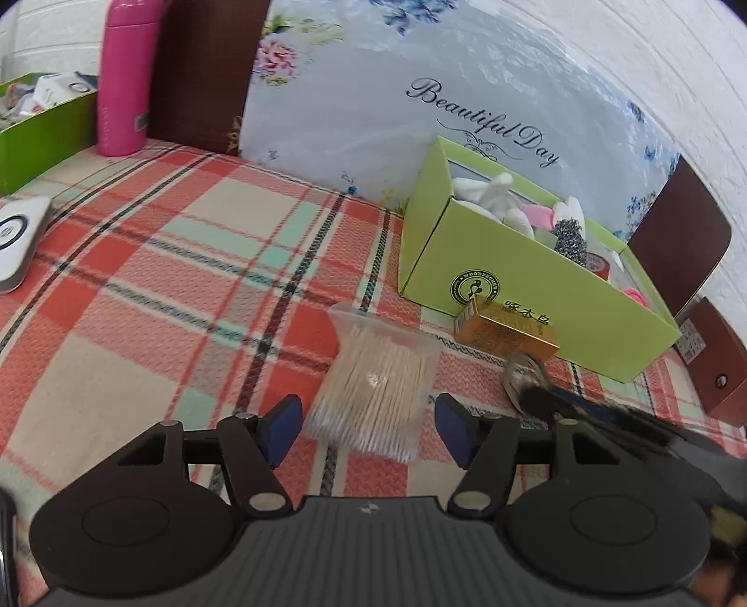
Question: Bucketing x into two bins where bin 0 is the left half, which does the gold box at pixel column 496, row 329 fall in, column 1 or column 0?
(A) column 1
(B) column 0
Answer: A

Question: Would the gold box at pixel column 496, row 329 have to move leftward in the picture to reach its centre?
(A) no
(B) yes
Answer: B

